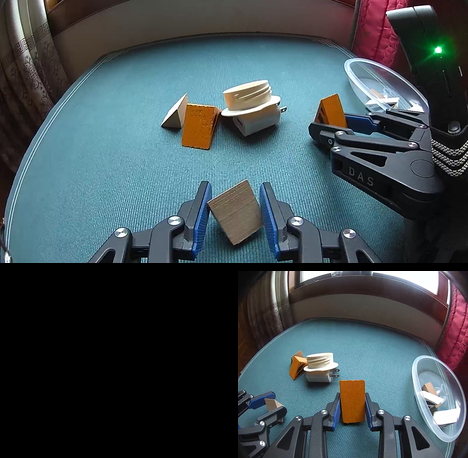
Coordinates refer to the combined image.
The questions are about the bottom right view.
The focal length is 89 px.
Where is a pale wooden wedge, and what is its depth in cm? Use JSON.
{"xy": [297, 355], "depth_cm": 17.1}
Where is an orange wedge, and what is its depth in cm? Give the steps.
Position in the image: (352, 400)
Edges: (340, 401), (365, 401)
Span in pixels = 365 - 340 = 25 px
Physical span: about 3.0 cm
Depth = focal length * physical span / span in pixels = 89 * 3.0 / 25 = 10.7 cm
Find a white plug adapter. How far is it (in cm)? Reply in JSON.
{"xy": [319, 376], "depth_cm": 13.8}
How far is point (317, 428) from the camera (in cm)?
5.6
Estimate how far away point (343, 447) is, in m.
0.09
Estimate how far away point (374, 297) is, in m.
0.30
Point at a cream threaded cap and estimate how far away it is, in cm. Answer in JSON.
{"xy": [320, 363], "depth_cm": 13.3}
